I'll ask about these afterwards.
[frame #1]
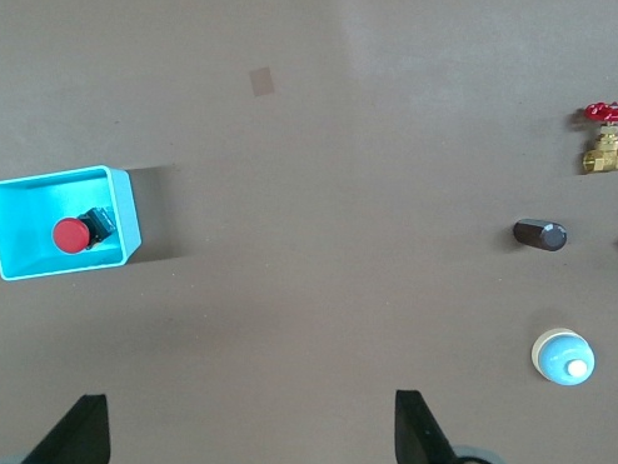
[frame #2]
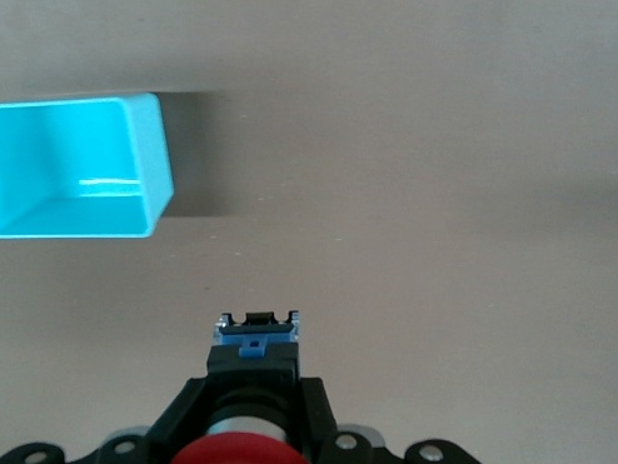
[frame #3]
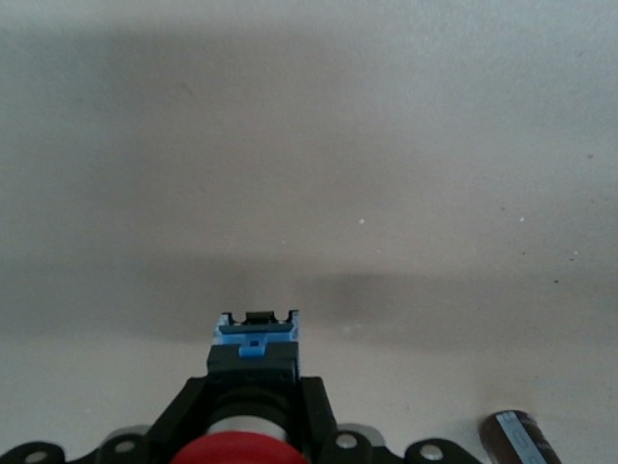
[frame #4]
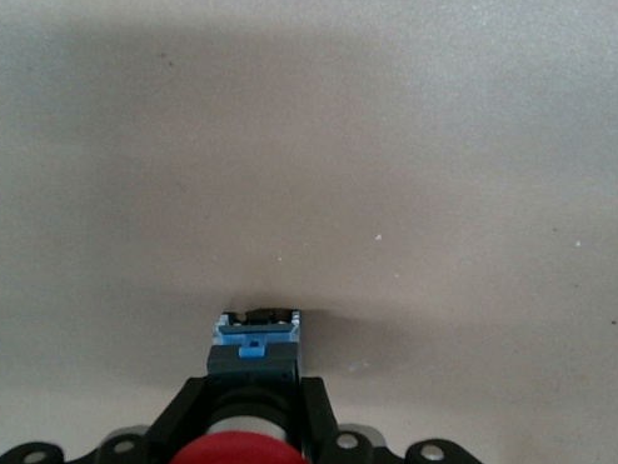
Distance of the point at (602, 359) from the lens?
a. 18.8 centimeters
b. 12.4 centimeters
a.

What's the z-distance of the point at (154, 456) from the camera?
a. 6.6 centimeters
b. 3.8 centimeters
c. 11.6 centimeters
c.

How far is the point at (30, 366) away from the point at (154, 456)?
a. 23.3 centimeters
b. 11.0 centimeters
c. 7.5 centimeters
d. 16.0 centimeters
b.

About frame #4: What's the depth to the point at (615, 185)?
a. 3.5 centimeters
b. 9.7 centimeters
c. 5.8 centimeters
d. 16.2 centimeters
d.

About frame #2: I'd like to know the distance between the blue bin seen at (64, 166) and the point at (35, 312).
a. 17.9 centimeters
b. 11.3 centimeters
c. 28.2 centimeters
a.

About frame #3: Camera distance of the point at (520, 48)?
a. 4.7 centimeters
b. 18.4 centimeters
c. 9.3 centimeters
b.

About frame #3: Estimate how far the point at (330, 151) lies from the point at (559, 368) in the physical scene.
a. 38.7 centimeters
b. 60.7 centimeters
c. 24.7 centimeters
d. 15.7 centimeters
d.

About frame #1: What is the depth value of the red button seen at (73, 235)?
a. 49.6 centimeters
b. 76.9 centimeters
a.

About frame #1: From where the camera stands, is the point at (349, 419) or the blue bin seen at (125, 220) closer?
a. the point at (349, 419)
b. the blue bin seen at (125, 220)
b.

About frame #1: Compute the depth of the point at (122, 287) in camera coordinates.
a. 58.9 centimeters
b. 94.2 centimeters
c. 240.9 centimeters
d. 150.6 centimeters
a.

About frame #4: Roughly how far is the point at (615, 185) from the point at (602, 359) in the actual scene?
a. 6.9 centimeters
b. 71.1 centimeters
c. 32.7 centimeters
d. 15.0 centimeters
a.

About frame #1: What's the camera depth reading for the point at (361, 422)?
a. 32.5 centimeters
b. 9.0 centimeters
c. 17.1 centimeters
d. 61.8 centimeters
d.

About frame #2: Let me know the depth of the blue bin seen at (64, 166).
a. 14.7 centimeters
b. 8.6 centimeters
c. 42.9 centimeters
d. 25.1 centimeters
c.

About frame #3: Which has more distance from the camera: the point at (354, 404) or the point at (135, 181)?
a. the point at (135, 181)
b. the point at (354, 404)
b.

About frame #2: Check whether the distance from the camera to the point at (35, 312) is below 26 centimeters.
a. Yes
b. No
b.

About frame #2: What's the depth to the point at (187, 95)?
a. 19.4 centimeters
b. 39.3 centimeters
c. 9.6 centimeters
b.

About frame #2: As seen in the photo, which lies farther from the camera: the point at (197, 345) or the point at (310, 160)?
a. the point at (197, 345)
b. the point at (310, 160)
a.

